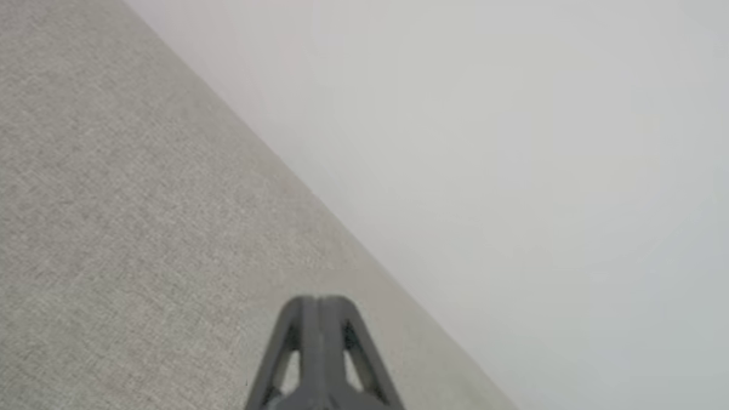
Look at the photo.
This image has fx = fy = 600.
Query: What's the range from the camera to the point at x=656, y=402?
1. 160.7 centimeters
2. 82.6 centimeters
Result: 2.
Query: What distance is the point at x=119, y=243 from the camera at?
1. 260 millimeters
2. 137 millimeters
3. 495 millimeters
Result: 1.
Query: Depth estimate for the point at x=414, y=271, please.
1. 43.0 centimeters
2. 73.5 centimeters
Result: 2.
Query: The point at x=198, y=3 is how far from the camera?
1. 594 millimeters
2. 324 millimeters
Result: 1.
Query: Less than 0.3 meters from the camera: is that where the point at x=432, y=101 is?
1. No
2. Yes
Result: 1.
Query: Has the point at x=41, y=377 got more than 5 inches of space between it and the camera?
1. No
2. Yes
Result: 2.
